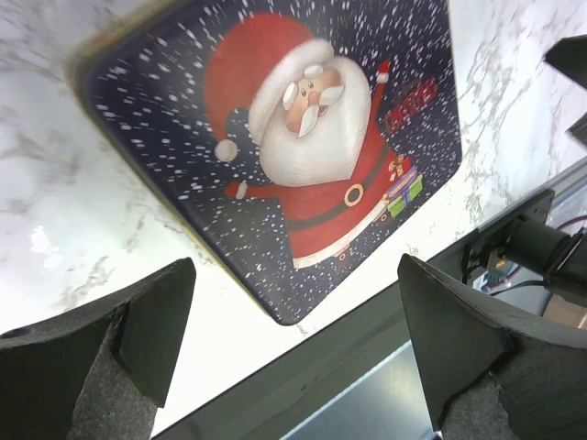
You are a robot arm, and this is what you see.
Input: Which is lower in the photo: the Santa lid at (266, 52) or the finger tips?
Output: the finger tips
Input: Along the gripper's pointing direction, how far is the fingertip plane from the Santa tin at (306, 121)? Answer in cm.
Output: 5.3
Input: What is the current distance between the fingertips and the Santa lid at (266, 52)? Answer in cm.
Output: 8.4
